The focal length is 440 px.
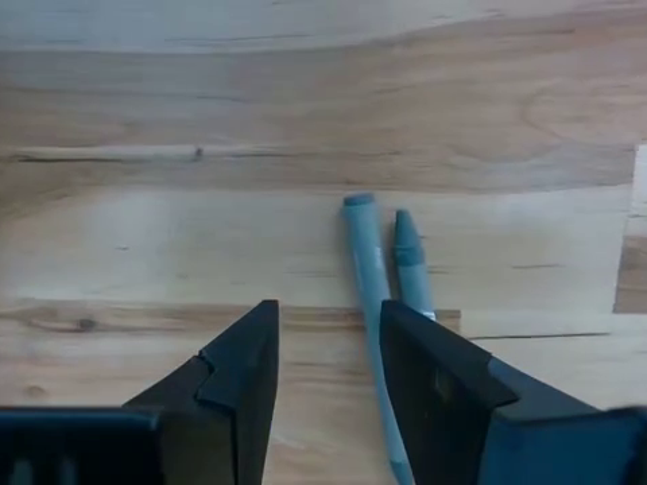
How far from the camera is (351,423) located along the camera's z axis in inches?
4.96

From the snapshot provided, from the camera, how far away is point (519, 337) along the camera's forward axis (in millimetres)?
120

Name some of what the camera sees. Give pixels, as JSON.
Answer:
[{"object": "light blue pen", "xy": [374, 310]}]

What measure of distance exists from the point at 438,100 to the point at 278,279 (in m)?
0.061

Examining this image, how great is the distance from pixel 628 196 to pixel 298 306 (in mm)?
88

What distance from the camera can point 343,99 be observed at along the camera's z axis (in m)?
0.110

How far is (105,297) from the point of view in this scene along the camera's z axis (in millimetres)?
121

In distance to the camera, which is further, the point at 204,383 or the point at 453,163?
the point at 453,163

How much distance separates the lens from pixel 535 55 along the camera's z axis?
0.107 meters

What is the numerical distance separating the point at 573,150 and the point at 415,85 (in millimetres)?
42

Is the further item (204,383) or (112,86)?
(112,86)

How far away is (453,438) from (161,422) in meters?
0.052

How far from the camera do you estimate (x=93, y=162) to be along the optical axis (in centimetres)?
11.4

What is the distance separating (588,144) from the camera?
11.1 centimetres

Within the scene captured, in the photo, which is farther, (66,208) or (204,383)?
(66,208)

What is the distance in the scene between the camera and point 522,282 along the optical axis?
0.117 meters

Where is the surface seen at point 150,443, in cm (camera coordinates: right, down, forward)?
(-1.4, 1.6, 3.4)

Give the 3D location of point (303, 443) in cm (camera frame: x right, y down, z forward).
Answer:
(-0.6, 5.9, 12.8)
